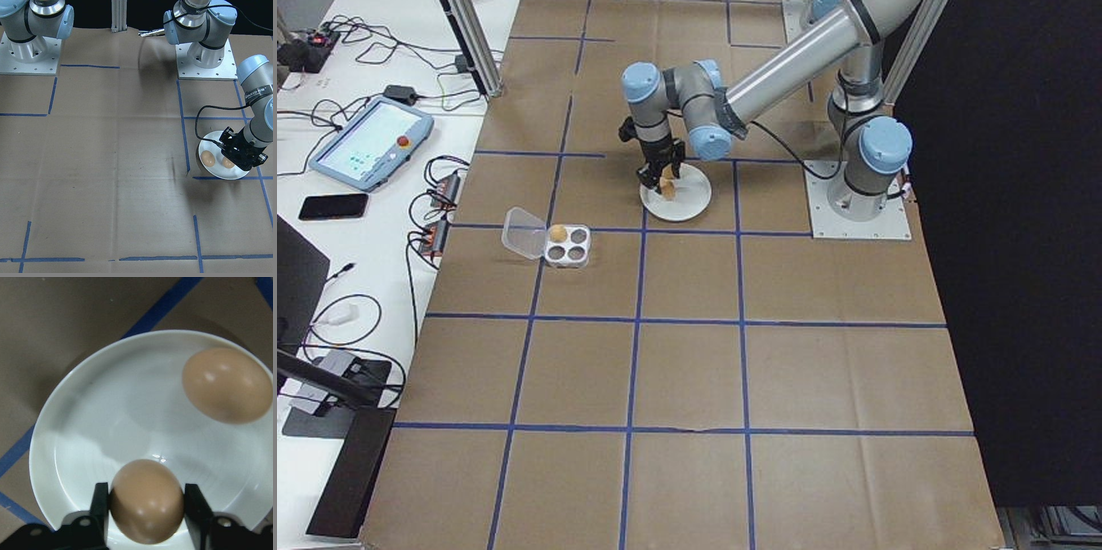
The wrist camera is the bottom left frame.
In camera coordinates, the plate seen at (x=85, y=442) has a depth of 0.183 metres.
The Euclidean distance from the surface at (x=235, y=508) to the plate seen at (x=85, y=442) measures 0.102 metres.
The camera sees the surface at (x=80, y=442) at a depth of 0.183 metres.
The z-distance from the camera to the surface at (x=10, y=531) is 0.207 metres.
